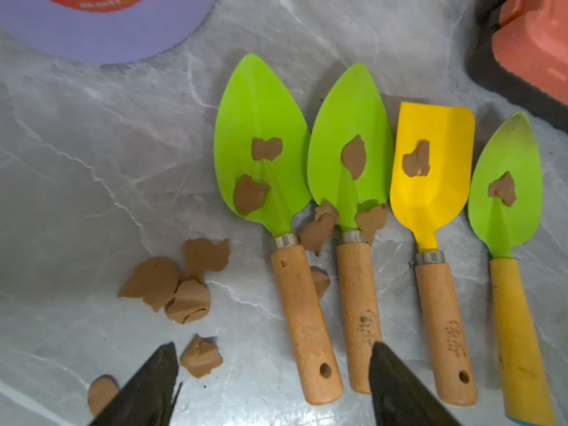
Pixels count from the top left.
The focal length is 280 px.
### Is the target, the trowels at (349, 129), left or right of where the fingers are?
I'd say right.

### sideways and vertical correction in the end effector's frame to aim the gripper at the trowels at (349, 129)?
The gripper should go 5.7cm to the right and 4.0cm up.

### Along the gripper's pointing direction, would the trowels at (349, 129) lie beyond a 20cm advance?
No.

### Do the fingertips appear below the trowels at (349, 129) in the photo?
Yes.

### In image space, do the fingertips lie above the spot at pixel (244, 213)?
No.

